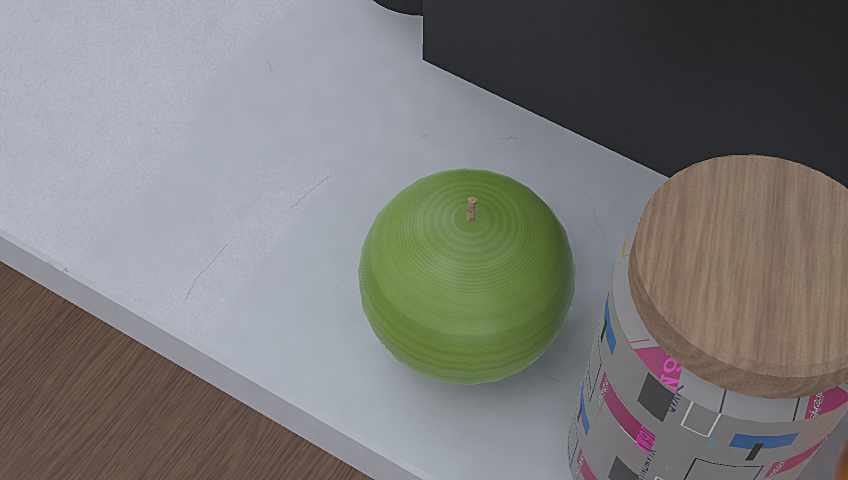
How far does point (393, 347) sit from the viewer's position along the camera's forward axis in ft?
1.168

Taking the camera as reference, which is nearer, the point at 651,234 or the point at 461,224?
the point at 651,234

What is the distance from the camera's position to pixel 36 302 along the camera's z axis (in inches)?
56.77

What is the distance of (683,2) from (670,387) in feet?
0.511

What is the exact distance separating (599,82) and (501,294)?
0.120 metres

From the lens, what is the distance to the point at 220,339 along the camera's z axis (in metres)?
0.394

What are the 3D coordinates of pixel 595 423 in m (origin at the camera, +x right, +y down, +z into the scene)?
(0.049, 0.053, 0.319)

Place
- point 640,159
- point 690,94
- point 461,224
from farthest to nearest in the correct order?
point 640,159, point 690,94, point 461,224

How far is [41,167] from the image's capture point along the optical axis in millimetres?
437

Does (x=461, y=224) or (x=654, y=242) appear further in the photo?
(x=461, y=224)

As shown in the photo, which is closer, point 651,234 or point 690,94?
point 651,234

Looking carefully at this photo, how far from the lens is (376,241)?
13.90 inches

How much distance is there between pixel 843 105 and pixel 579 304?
4.46 inches

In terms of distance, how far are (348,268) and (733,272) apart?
18.1cm

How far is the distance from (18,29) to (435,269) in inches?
9.83

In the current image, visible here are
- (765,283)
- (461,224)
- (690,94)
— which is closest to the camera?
(765,283)

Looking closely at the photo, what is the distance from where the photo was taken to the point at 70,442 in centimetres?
133.3

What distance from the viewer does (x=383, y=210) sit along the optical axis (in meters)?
0.363

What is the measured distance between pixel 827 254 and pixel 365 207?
0.203 meters

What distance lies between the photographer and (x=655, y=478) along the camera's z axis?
0.305 metres

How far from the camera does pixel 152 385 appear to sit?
1.376 metres

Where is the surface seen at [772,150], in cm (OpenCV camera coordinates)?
(12.4, -3.2, 39.4)

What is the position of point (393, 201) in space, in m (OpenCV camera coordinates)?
(-0.010, -0.013, 0.361)
